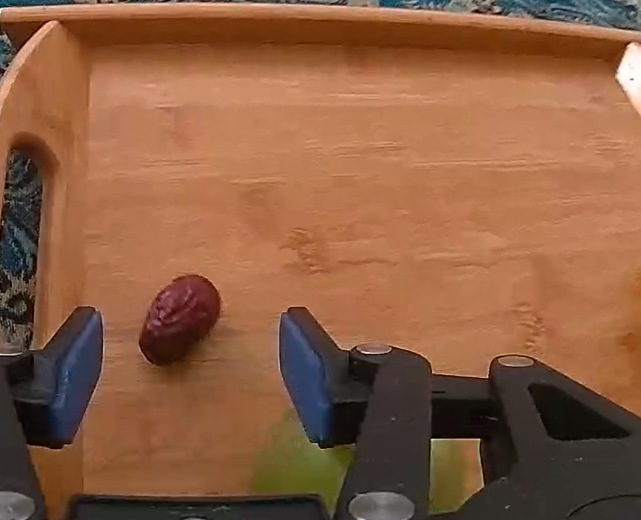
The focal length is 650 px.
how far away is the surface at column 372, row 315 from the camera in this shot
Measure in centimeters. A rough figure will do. 23 cm
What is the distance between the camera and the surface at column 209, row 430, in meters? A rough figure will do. 0.20 m
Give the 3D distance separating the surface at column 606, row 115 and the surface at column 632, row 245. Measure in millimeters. 87 mm
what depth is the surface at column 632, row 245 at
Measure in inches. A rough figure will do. 11 in
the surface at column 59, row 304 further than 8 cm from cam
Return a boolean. True
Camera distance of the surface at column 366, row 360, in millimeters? 110 mm
